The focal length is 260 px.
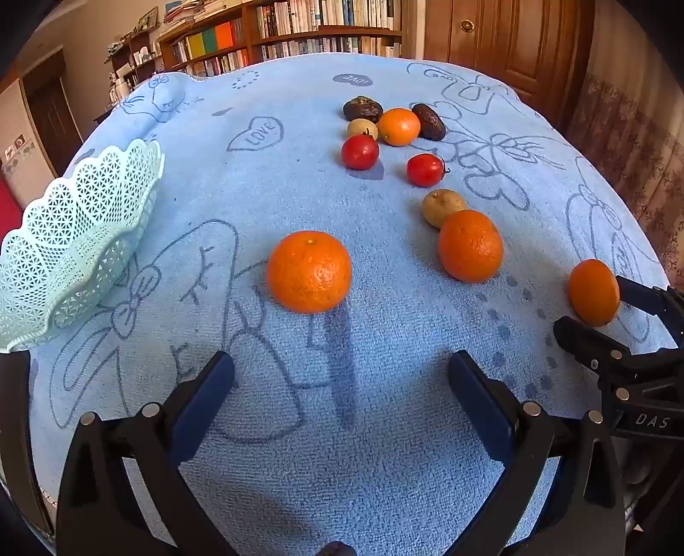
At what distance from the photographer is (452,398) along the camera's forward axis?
0.098 metres

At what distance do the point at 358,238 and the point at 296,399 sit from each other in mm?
94

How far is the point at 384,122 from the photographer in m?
0.201

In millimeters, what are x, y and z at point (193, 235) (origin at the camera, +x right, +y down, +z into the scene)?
(-99, -30, 157)

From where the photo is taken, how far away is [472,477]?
0.248ft

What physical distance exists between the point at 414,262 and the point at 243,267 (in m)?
0.095

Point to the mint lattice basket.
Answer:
(77, 240)

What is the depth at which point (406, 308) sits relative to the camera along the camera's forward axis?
124 mm

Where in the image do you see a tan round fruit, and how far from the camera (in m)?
(443, 208), 0.142 m

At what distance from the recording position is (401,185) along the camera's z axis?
0.595ft

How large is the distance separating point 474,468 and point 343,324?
9.0cm

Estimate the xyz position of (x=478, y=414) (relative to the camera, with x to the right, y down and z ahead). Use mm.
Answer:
(50, 48, 76)

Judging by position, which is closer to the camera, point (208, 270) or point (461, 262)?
point (461, 262)

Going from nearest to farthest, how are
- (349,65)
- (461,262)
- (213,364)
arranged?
(213,364) < (461,262) < (349,65)

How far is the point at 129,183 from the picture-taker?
0.174 meters

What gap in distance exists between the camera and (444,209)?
0.141 metres

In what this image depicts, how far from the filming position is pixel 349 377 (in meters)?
0.106

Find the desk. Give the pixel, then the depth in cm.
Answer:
(299, 449), 8.9 cm

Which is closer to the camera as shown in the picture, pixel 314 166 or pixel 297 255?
pixel 297 255

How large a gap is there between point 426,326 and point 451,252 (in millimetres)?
38

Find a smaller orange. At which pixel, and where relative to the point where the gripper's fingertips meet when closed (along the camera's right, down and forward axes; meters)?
(399, 126), offset (0.053, -0.169, 0.067)
